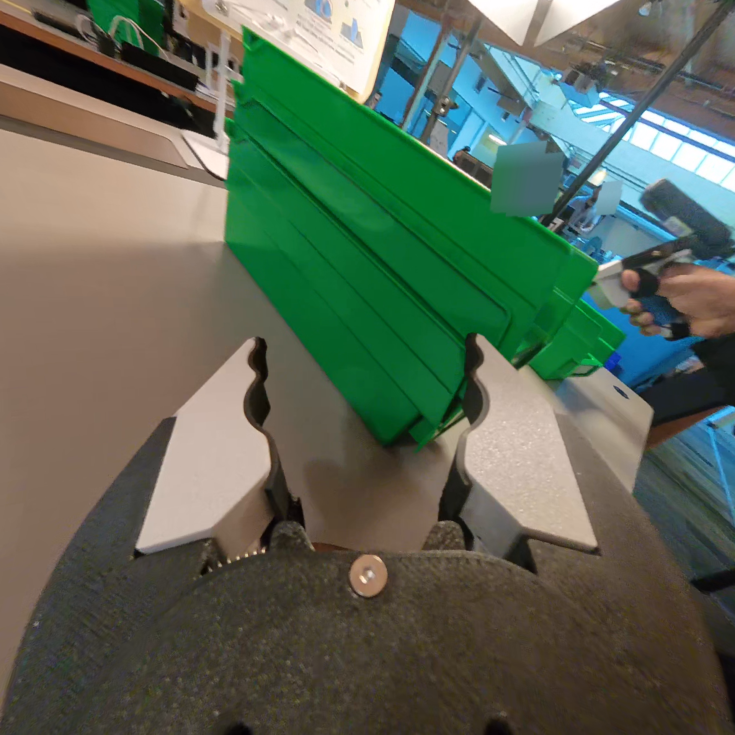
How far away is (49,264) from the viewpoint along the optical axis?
0.648 feet

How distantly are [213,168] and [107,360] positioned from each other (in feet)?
1.242

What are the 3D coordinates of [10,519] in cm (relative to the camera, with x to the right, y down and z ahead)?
(-13.1, 5.6, 11.3)

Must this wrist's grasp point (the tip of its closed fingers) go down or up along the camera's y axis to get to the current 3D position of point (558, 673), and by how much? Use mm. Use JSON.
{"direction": "down", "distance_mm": 57}

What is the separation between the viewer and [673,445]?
3263mm

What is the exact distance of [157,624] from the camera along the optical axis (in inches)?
1.78

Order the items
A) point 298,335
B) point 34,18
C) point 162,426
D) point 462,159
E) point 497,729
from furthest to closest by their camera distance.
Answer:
point 462,159 → point 34,18 → point 298,335 → point 162,426 → point 497,729

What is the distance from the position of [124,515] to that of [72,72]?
181.0 centimetres

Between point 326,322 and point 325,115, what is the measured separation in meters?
0.126

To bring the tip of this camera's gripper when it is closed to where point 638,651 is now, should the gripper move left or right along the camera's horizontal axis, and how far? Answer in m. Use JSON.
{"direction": "right", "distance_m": 0.040}

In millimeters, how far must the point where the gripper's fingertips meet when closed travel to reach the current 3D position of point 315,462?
88

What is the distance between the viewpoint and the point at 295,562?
52 mm

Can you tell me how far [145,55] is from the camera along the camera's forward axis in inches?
44.37

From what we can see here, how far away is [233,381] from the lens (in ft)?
0.330

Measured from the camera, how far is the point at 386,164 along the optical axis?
16.6 cm

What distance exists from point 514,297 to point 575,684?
130 millimetres

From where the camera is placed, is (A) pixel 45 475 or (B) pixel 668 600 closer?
(B) pixel 668 600

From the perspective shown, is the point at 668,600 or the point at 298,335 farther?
the point at 298,335

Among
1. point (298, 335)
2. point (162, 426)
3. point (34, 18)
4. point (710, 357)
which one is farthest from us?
point (34, 18)

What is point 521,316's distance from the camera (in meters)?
0.140

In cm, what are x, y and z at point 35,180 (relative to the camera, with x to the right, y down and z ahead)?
(-26.6, -14.9, 24.7)

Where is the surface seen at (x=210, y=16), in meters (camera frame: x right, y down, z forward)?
(-0.199, -0.443, 0.390)

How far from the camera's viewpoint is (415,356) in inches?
7.11

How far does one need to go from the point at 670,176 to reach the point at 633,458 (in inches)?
262.97

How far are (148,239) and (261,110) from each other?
0.139 m

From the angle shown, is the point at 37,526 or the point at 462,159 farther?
the point at 462,159

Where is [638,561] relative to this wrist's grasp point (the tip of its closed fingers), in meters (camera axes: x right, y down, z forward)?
(0.048, 0.051, -0.097)
